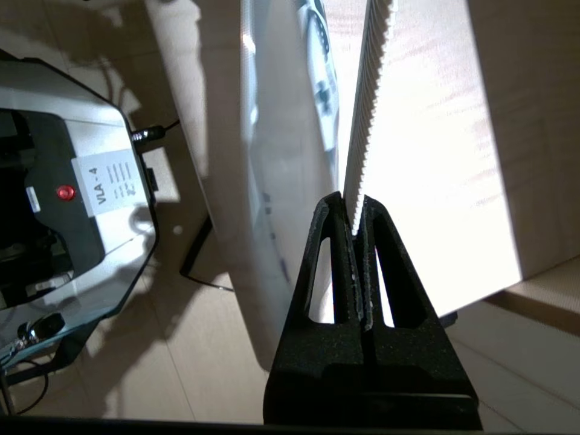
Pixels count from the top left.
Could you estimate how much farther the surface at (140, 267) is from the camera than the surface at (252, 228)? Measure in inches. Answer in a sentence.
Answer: From the camera, the surface at (140, 267) is more distant than the surface at (252, 228) by 17.9 inches.
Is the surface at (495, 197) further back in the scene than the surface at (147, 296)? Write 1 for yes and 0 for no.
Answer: 0
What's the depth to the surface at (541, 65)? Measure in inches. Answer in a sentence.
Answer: Measured from the camera, the surface at (541, 65) is 11.8 inches away.
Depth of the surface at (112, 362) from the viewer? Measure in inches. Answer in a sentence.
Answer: The distance between the camera and the surface at (112, 362) comes out to 37.4 inches.
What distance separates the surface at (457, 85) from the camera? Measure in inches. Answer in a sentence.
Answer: The surface at (457, 85) is at a depth of 11.1 inches.
